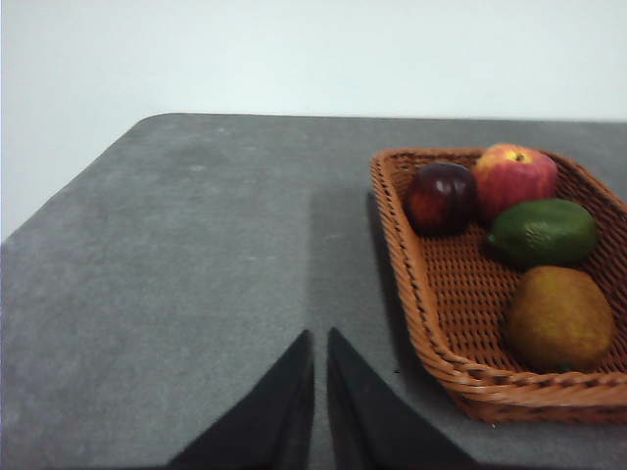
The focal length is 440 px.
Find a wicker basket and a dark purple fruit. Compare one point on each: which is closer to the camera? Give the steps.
Wicker basket: at (431, 322), depth ≈ 24.0 cm
Dark purple fruit: at (441, 197), depth ≈ 37.7 cm
Compare the depths: 24.0 < 37.7
Closer: wicker basket
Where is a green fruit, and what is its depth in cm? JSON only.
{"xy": [542, 232], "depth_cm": 33.8}
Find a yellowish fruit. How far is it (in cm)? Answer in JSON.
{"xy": [559, 318], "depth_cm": 25.8}
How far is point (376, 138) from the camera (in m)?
0.65
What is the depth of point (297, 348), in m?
0.11
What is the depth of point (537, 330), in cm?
26.1
